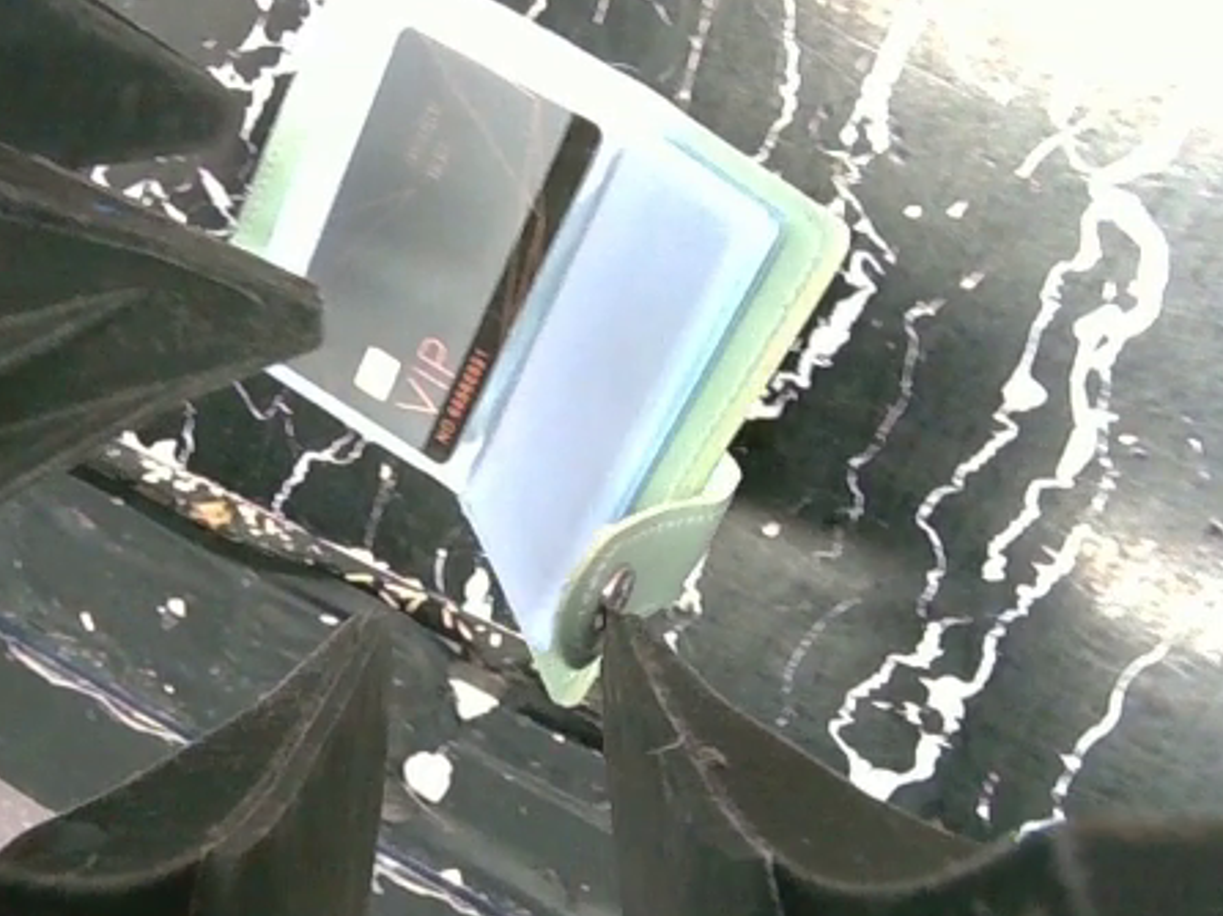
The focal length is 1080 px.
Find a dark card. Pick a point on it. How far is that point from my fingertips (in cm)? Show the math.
Where the fingertips would meet: at (495, 645), depth: about 14.9 cm
Dark card: at (464, 174), depth: about 23.7 cm
Forward = object depth - fingertip depth = 23.7 - 14.9 = 8.8 cm
Right of the fingertips: about -0.8 cm
Down from the fingertips: about -9.2 cm
Straight-line distance = sqrt(forward^2 + right^2 + down^2) = sqrt(8.8^2 + (-0.8)^2 + (-9.2)^2) = 12.8 cm
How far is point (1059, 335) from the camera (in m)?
0.213
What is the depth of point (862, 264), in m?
0.224
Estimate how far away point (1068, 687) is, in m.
0.230
